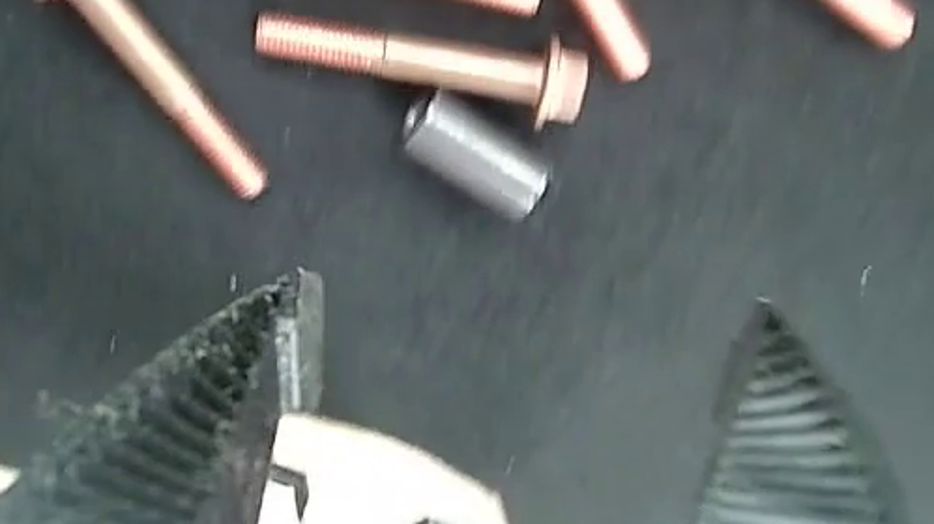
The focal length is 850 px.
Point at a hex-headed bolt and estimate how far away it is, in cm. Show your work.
Location: (549, 81)
Endpoints: (270, 57), (585, 86)
Span in pixels = sqrt((585 - 270)^2 + (86 - 57)^2) = 316 px
Physical span: about 7.4 cm
Depth = focal length * physical span / span in pixels = 850 * 7.4 / 316 = 19.9 cm
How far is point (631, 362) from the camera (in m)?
0.237
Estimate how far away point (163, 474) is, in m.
0.092
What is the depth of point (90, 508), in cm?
8.6
